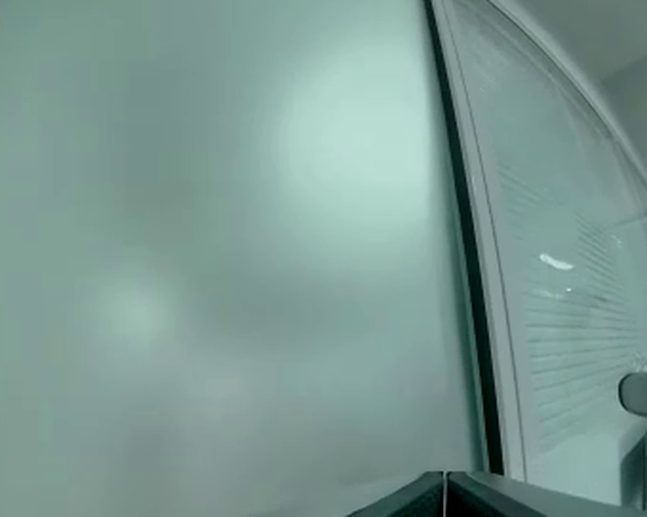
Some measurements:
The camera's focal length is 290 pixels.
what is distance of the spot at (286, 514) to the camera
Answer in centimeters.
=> 16.9
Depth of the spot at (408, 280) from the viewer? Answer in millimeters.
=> 276
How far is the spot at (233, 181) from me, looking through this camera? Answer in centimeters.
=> 25.9
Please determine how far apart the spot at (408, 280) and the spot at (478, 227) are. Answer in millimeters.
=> 112
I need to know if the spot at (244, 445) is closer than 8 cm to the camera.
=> nope
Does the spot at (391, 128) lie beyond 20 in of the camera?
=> nope
